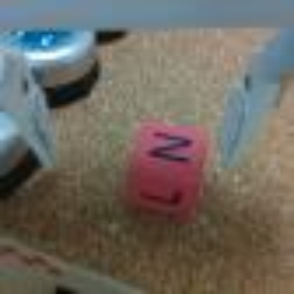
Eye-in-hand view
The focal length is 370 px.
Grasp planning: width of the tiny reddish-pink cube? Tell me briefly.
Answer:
About 31 millimetres across.
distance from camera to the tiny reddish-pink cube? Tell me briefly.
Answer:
Approximately 171 millimetres.
